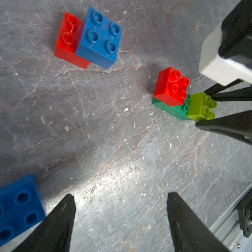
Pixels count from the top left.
How far is the loose blue brick @ (13, 209) from my fingertips in centimetres? -> 7.4 centimetres
